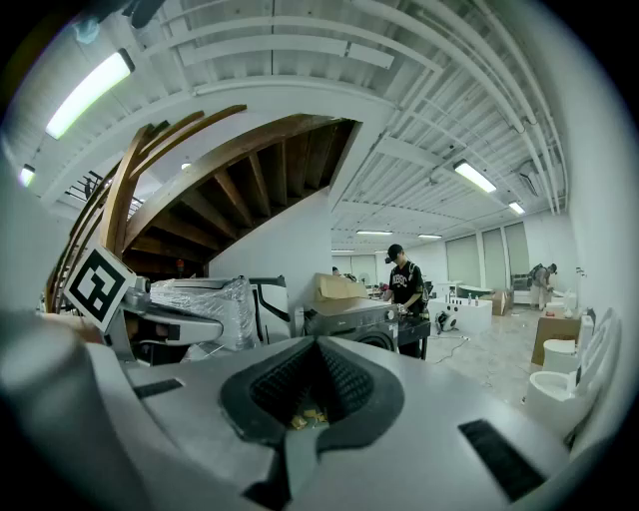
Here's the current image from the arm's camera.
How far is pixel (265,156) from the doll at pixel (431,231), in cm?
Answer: I'd need a view that shows the doll, and this one doesn't.
Check whether pixel (290,311) lies at a greater depth than the washing machine. (yes/no)
Answer: Yes.
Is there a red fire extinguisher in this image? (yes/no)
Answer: No.
